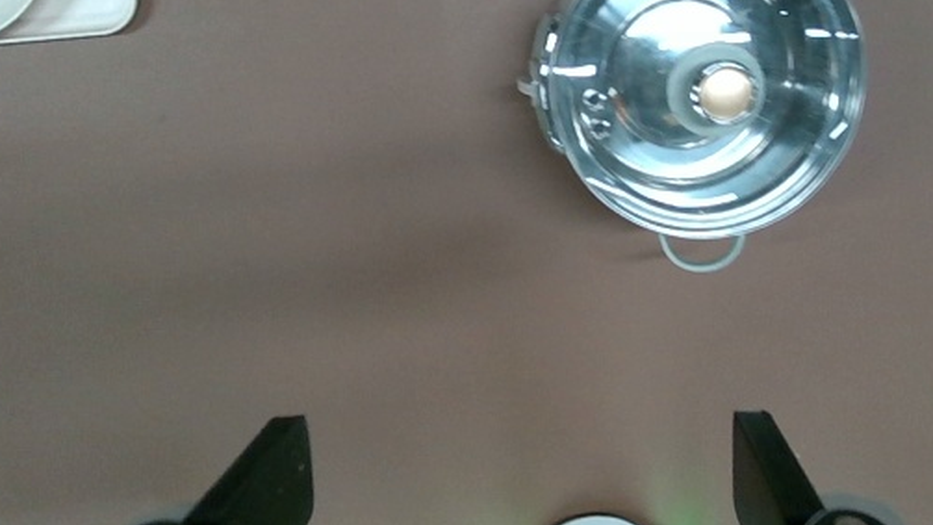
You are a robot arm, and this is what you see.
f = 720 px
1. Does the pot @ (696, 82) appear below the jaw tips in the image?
no
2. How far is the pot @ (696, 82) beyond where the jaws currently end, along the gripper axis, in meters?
0.356 meters
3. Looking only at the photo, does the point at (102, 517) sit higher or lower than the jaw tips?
lower
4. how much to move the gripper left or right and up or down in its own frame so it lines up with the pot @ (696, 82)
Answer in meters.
right 0.104 meters; up 0.077 meters
